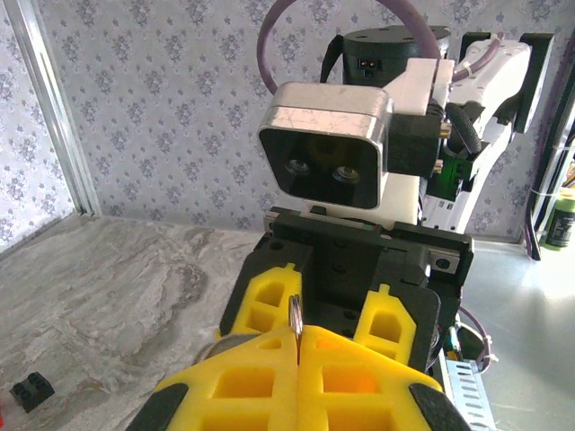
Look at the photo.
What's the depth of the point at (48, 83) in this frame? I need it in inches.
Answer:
Roughly 29.8 in.
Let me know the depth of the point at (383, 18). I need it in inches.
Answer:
It's roughly 23.5 in from the lens.
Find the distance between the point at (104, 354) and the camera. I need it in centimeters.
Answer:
48.1 cm.
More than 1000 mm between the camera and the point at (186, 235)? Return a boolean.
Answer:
False
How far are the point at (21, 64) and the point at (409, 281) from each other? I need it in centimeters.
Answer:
About 91.6 cm apart.
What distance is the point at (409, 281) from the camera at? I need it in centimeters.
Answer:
Maybe 13.4 cm.
